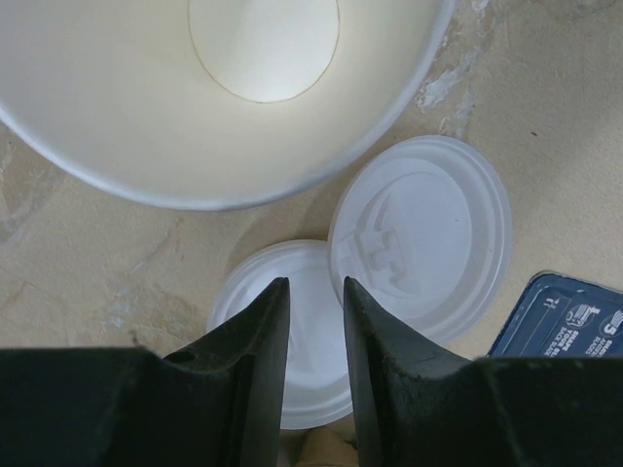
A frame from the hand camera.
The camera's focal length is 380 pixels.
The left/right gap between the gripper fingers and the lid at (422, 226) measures 2.0 inches to the right.
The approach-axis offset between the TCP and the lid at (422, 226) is 1.5 inches.
